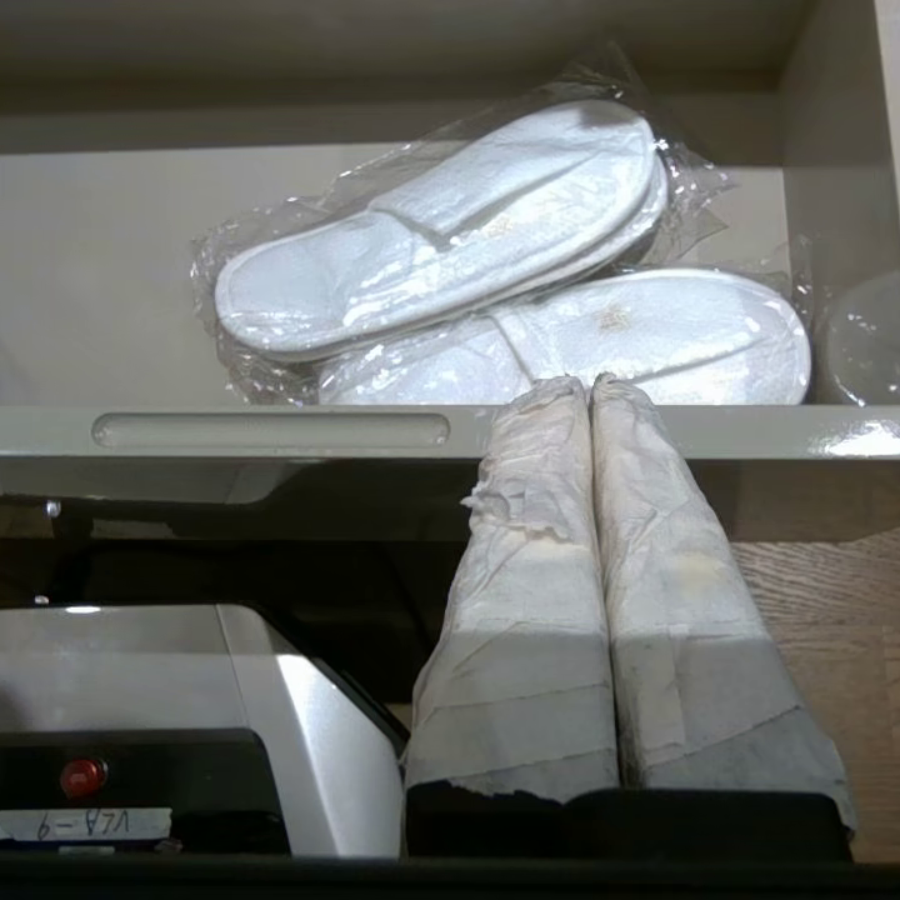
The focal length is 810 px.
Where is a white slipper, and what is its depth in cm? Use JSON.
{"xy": [488, 226], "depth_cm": 45.8}
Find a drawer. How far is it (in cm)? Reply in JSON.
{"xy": [43, 135], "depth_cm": 53.7}
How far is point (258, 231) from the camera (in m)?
0.478
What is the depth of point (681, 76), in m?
0.525
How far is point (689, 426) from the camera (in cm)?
27.0
